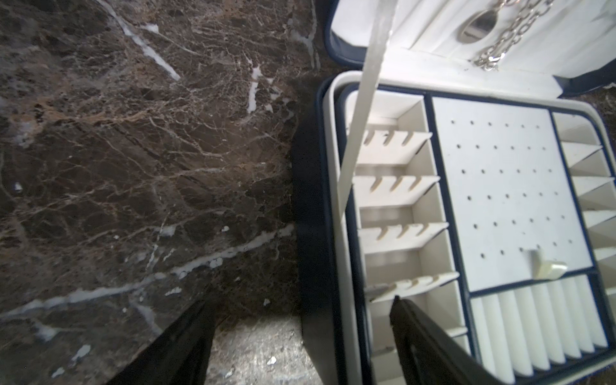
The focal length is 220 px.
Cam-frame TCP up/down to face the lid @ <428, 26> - up
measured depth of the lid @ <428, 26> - 12.0 centimeters
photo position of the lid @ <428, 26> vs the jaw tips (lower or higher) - higher
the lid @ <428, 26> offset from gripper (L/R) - 7.0 centimeters right
